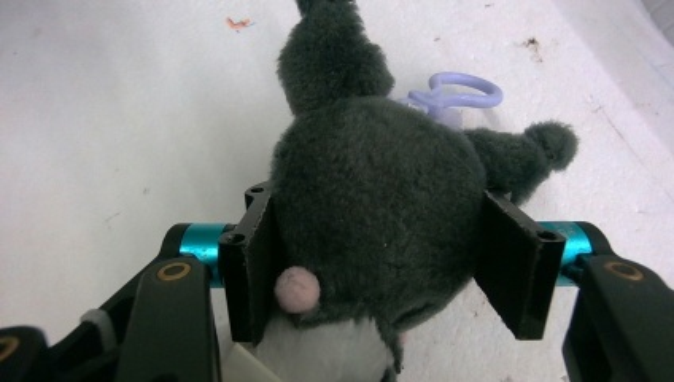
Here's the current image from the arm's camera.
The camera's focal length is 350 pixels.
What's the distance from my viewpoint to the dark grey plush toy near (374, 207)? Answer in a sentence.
The dark grey plush toy near (374, 207) is at a depth of 7 cm.
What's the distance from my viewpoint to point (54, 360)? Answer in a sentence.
Point (54, 360) is at a depth of 5 cm.
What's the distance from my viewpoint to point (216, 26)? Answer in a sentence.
Point (216, 26) is at a depth of 16 cm.
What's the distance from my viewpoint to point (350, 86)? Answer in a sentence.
Point (350, 86) is at a depth of 8 cm.
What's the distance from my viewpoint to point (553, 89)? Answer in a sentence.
Point (553, 89) is at a depth of 15 cm.
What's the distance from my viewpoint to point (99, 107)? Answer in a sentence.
Point (99, 107) is at a depth of 15 cm.
